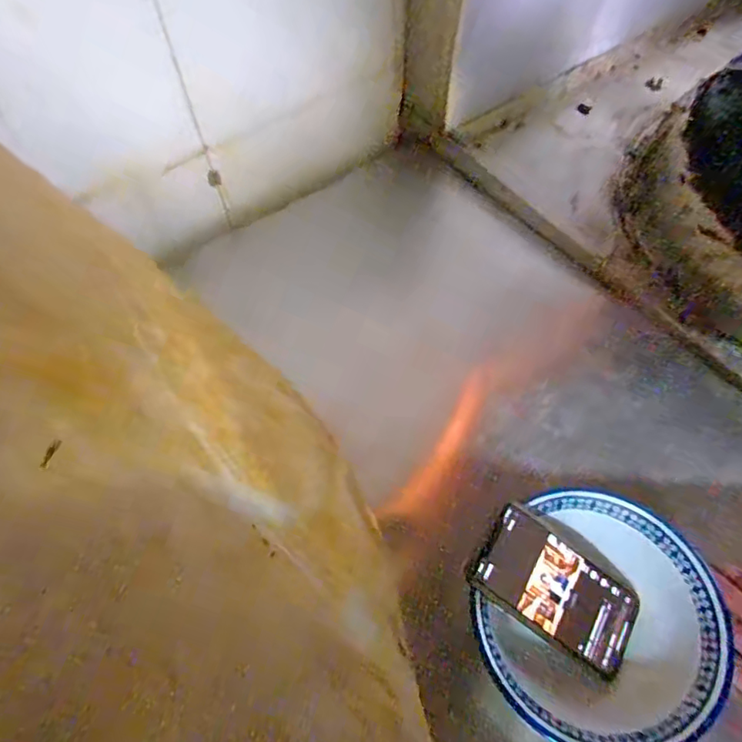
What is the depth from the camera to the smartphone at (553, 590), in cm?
44.5
